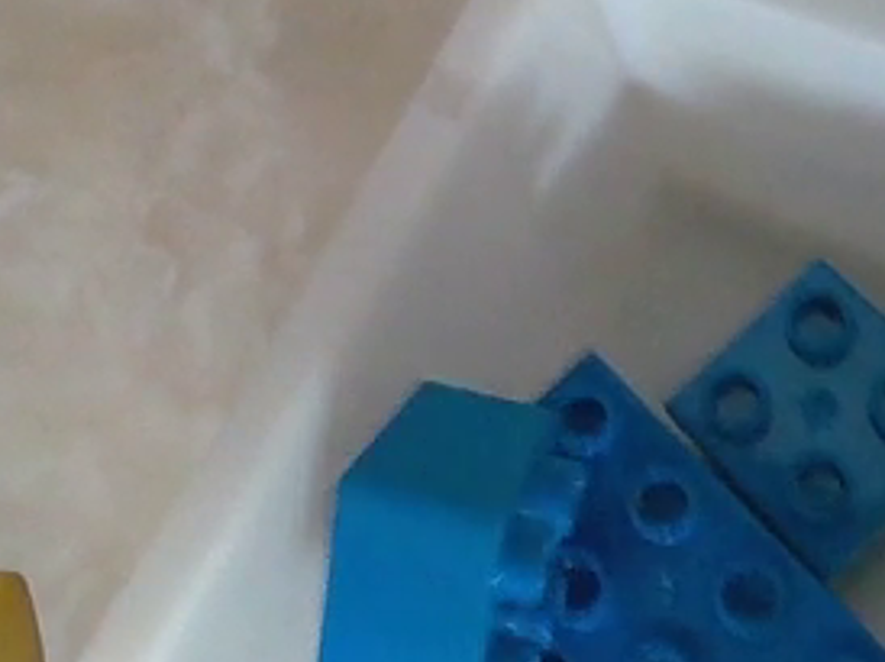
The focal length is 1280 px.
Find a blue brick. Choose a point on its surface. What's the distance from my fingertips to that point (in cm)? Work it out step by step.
Where the fingertips would meet: at (487, 638), depth ≈ 9.3 cm
Blue brick: at (431, 631), depth ≈ 14.5 cm
Forward = object depth - fingertip depth = 14.5 - 9.3 = 5.2 cm
Right of the fingertips ≈ -0.6 cm
Down from the fingertips ≈ 1.9 cm
Straight-line distance = sqrt(forward^2 + right^2 + down^2) = sqrt(5.2^2 + (-0.6)^2 + 1.9^2) = 5.6 cm
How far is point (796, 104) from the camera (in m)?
0.177
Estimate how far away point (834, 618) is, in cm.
16.3
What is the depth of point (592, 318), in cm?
22.8
